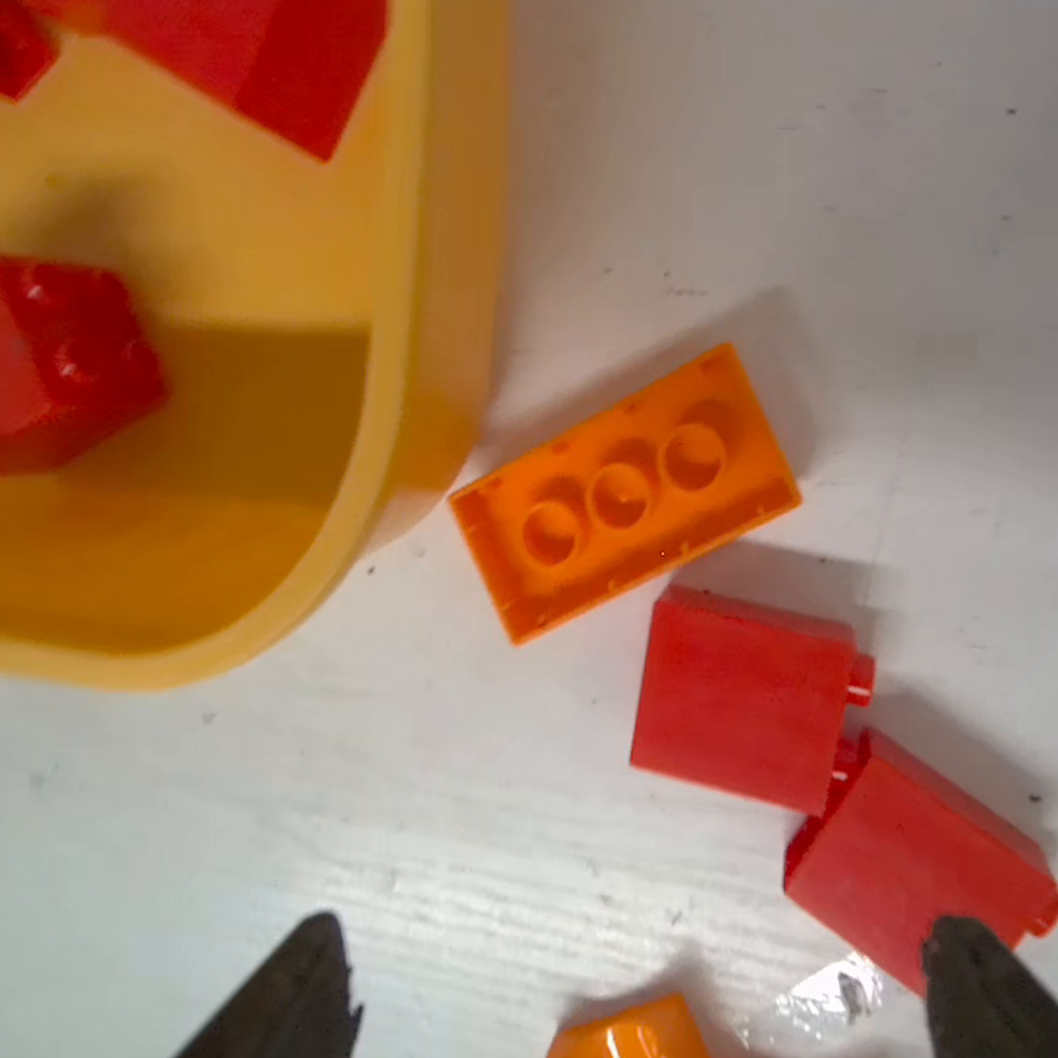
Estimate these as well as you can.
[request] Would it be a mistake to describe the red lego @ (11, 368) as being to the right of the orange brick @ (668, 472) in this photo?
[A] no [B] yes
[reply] B
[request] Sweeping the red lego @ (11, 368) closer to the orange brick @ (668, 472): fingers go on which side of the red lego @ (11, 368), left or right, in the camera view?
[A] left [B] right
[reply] A
